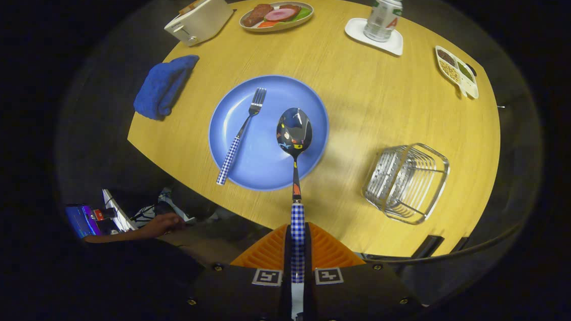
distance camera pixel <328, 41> 26.1 centimetres
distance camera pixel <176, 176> 32.6 centimetres
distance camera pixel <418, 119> 22.2 centimetres
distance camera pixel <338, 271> 6.3 centimetres
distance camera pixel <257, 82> 25.7 centimetres
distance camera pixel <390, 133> 23.6 centimetres
